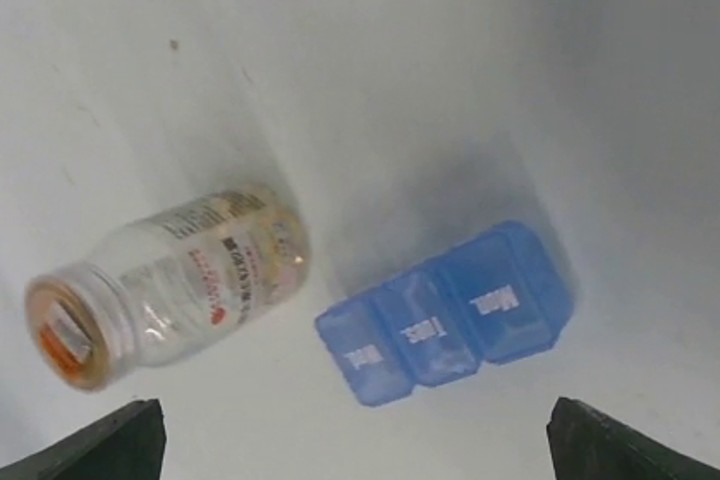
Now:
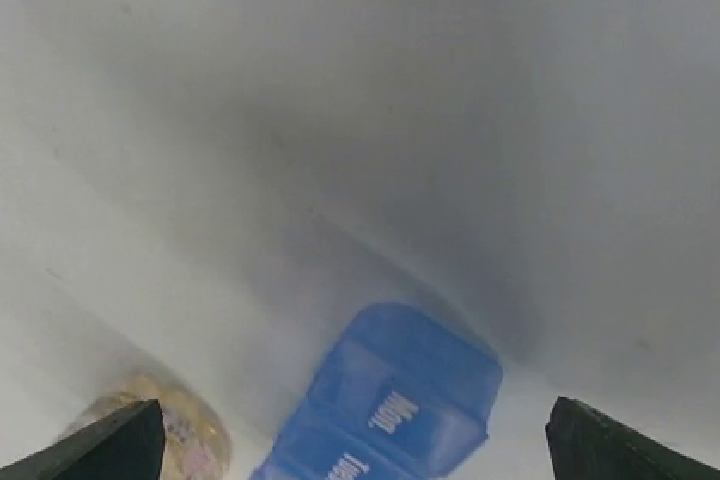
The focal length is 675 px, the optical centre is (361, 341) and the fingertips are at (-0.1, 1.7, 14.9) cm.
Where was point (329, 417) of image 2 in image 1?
[440, 284]
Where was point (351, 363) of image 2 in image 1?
[477, 255]
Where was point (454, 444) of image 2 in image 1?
[521, 343]
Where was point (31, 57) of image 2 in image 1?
out of view
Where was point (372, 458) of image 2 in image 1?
[450, 328]
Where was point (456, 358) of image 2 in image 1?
[554, 283]
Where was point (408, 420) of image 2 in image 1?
[502, 310]
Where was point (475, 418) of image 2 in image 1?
[550, 330]
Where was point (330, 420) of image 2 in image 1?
[439, 287]
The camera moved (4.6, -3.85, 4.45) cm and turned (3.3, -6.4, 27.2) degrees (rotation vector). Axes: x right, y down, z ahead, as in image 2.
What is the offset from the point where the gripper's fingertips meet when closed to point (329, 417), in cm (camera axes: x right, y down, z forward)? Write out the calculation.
Match in image 1: (440, 284)
Lens distortion: small
Without the rotation = (440, 284) rotated by (-3.3, 6.4, -27.2) degrees = (488, 273)
Parallax in x = 488 − 329 = 159 px
Pixels from centre = 488 − 361 = 127 px
Depth = (focal length × move right − pixels from centre × move ahead) ÷ parallax = (675 × 4.6 − 127 × 4.45) ÷ 159 = (3105 − 565.15) ÷ 159 = 2539.85 ÷ 159 = 16.0 cm
Right of the camera = (x − centre x) × depth ÷ focal length = (329 − 361) × 16.0 ÷ 675 = -0.8 cm
Down from the camera = (y − centre y) × depth ÷ focal length = (417 − 341) × 16.0 ÷ 675 = 1.8 cm
From the fingertips = (right, down, depth) − fingertips = (-0.8, 1.8, 16.0) − (-0.1, 1.7, 14.9) = (-0.7, 0.1, 1.1) cm
Between the fingers? maybe
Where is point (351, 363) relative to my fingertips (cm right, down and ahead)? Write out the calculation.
Match in image 1: (477, 255)
Lens distortion: small
Without the rotation = (477, 255) rotated by (-3.3, 6.4, -27.2) degrees = (508, 230)
Parallax in x = 508 − 351 = 157 px
Pixels from centre = 508 − 361 = 147 px
Depth = (focal length × move right − pixels from centre × move ahead) ÷ parallax = (675 × 4.6 − 147 × 4.45) ÷ 157 = (3105 − 654.15) ÷ 157 = 2450.85 ÷ 157 = 15.6 cm
Right of the camera = (x − centre x) × depth ÷ focal length = (351 − 361) × 15.6 ÷ 675 = -0.2 cm
Down from the camera = (y − centre y) × depth ÷ focal length = (363 − 341) × 15.6 ÷ 675 = 0.5 cm
From the fingertips = (right, down, depth) − fingertips = (-0.2, 0.5, 15.6) − (-0.1, 1.7, 14.9) = (-0.1, -1.2, 0.7) cm
Between the fingers? maybe
